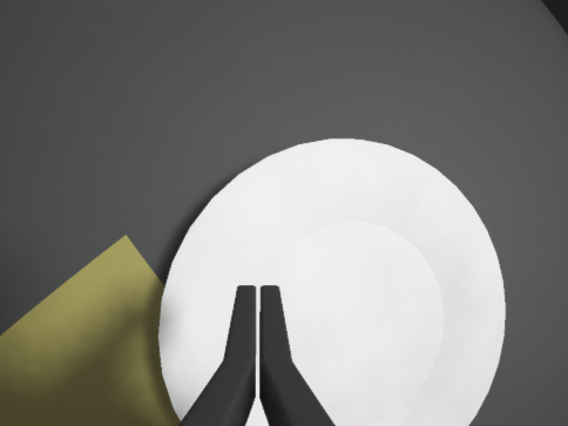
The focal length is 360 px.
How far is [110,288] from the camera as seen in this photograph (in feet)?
0.607

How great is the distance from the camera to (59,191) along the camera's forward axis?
18.7 centimetres

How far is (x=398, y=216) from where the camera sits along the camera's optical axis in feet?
0.746

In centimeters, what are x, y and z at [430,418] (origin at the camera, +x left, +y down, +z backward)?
(-9.9, 13.9, -20.2)

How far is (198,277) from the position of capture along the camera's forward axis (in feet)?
0.605

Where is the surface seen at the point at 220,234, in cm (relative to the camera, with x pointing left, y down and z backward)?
(3.4, 1.2, -19.1)

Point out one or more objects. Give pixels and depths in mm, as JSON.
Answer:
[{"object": "plate", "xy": [350, 301], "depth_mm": 212}]

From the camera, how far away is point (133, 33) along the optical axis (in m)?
0.217

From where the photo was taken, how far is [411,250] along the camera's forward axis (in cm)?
22.9

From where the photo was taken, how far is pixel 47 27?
20.3 cm

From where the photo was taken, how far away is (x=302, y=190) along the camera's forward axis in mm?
210
